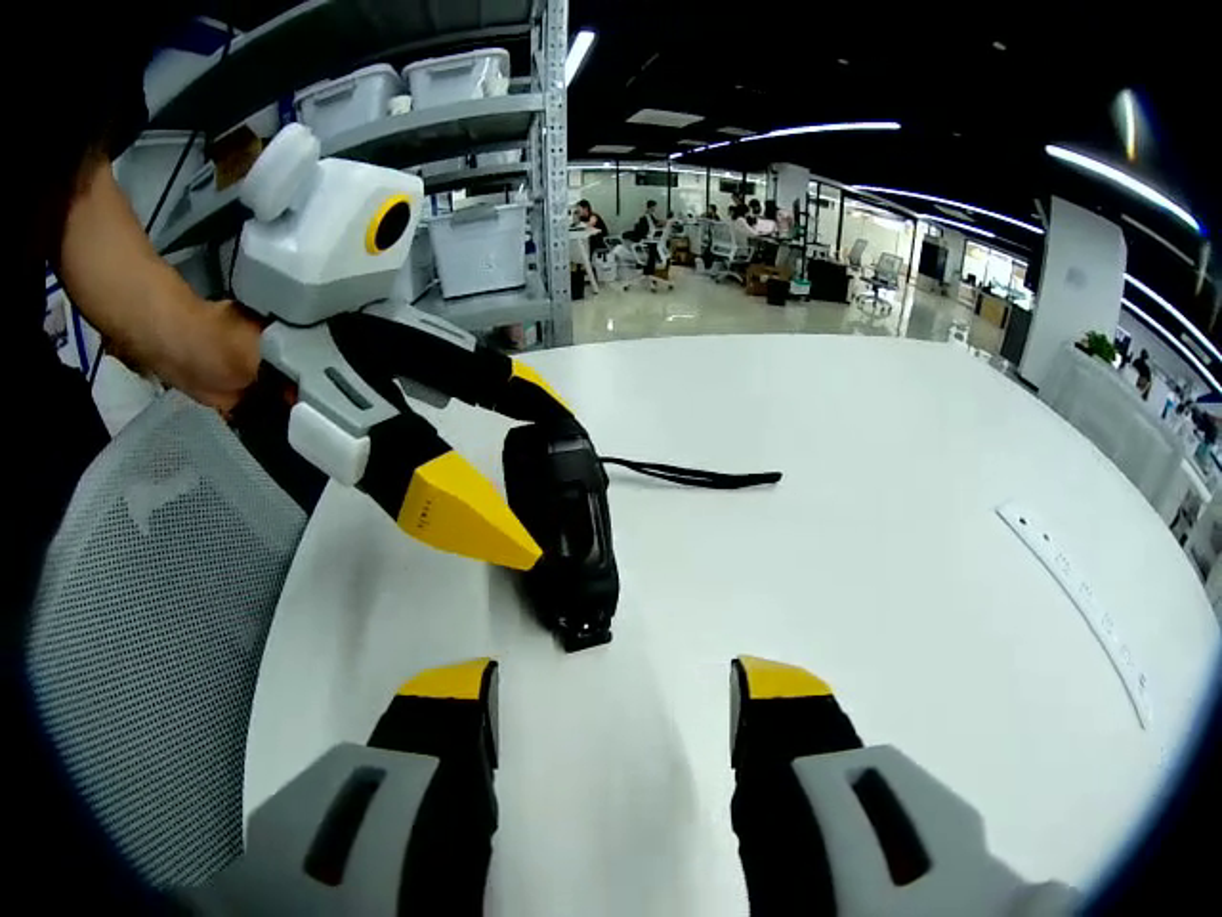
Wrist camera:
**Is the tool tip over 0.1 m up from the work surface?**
No

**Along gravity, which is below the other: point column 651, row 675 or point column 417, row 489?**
Point column 651, row 675

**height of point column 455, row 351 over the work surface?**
Approximately 0.118 m

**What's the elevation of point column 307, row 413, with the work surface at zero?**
Approximately 0.136 m

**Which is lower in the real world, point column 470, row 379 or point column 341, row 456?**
Point column 470, row 379

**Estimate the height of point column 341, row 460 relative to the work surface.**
Approximately 0.120 m

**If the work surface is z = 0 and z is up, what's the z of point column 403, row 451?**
Approximately 0.117 m

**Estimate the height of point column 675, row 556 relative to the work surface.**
Approximately 0.000 m

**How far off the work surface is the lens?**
Approximately 0.180 m

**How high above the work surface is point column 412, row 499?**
Approximately 0.105 m

